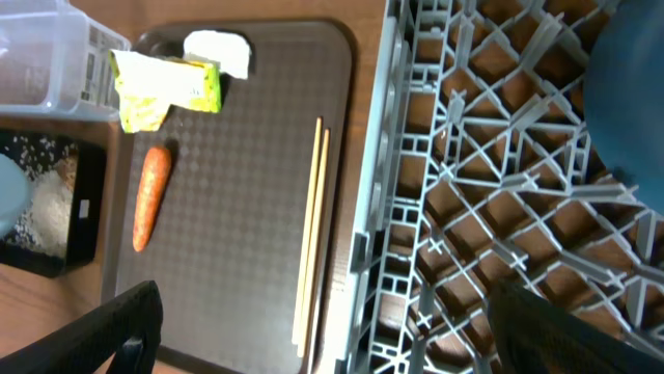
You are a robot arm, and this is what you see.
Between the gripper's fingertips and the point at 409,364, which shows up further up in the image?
the gripper's fingertips

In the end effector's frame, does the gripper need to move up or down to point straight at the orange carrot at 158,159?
down

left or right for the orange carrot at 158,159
left

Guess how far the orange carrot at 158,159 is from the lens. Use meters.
0.395

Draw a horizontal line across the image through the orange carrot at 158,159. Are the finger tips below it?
yes

